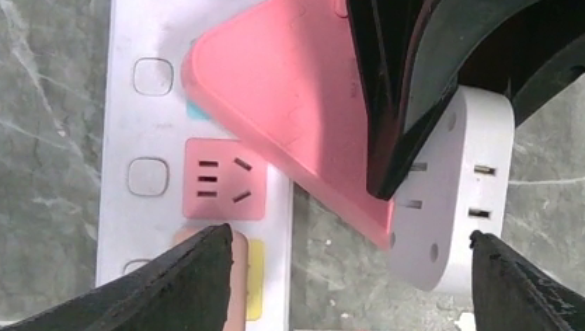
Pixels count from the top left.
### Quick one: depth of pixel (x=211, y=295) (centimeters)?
roughly 13.2 centimeters

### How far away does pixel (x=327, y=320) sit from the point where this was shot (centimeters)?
roughly 29.3 centimeters

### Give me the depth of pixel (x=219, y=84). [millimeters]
roughly 228 millimeters

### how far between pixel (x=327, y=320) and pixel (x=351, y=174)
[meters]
roughly 0.089 meters

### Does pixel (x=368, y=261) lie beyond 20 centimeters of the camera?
yes

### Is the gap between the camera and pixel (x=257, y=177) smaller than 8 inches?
no

